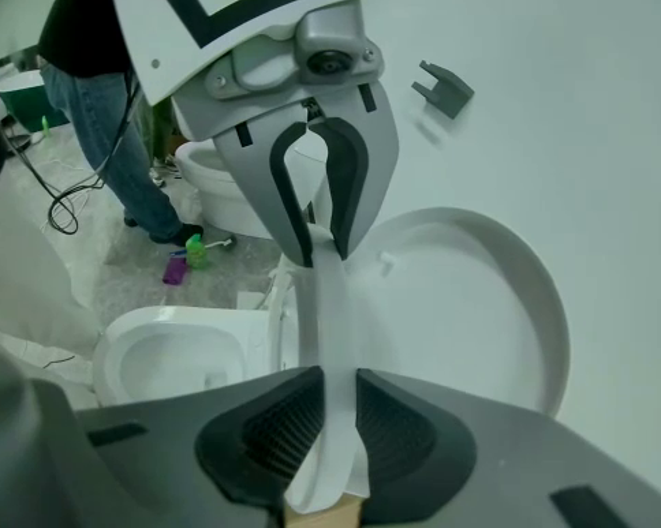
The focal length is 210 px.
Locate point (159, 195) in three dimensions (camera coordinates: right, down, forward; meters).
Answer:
(-0.869, -0.349, 0.854)

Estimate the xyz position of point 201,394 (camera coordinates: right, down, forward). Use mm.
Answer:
(-48, 48, 61)

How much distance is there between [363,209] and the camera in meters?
0.130

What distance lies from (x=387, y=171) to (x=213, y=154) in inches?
44.60

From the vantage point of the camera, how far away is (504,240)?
16.2 cm

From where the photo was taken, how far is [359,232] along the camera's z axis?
139 millimetres

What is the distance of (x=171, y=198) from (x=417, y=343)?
1569 millimetres

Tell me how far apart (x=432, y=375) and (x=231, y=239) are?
3.788ft

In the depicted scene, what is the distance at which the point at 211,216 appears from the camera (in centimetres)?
111.9

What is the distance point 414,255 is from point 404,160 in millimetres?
525

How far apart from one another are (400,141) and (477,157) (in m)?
0.339

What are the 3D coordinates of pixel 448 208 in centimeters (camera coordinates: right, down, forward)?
(13.1, -6.3, 20.5)

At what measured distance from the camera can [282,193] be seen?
0.111 meters

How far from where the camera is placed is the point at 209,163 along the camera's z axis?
91.9 cm

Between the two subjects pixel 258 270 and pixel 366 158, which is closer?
pixel 366 158

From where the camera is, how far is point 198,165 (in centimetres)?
83.3

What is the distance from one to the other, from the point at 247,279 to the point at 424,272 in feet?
3.225

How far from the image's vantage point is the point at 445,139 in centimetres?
48.3

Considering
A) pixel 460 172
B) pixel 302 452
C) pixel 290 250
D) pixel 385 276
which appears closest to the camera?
pixel 302 452

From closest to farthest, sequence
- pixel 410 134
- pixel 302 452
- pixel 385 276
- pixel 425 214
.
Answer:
pixel 302 452
pixel 425 214
pixel 385 276
pixel 410 134

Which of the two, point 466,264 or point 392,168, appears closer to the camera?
point 392,168

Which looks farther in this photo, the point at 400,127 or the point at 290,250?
the point at 400,127

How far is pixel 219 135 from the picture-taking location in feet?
0.278
